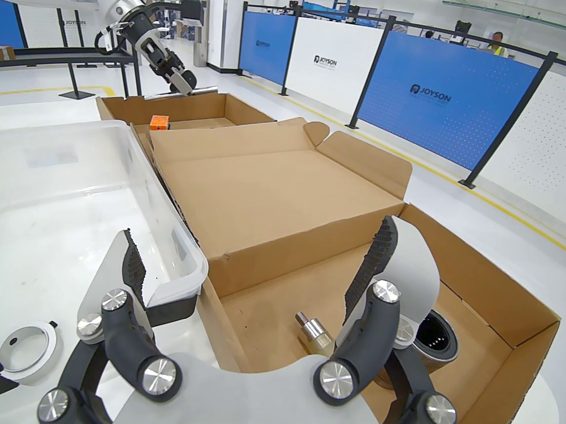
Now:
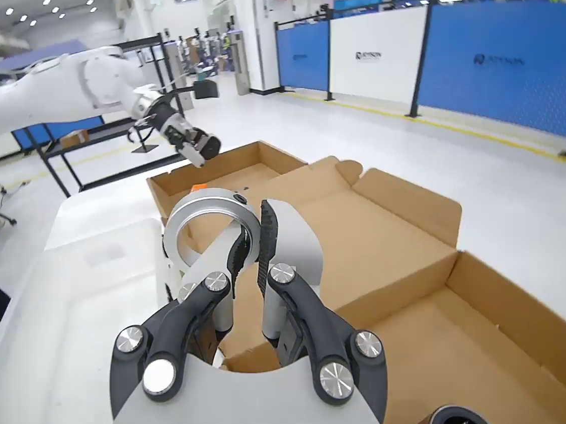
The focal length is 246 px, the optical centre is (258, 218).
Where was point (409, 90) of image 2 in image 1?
[353, 103]
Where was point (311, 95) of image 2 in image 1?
[267, 86]
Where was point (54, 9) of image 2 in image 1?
out of view
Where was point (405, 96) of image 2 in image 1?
[348, 107]
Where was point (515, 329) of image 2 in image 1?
[440, 266]
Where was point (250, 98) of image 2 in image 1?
[206, 72]
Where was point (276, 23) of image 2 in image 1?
[246, 3]
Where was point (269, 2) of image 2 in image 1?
out of view
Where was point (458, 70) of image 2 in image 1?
[396, 95]
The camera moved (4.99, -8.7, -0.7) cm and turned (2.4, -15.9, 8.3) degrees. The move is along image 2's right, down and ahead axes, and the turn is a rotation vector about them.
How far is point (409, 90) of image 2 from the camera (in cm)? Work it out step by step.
Same point in image 1: (353, 103)
Lens distortion: too large to triangulate
Depth ≈ 250.5 cm
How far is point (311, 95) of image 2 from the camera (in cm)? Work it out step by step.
Same point in image 1: (267, 86)
Lens distortion: small
Without the rotation = (267, 86) rotated by (-2.4, 15.9, -8.3) degrees = (317, 89)
Disparity in x = 317 - 311 = 6 px, too small to triangulate
Depth ≈ 391.9 cm
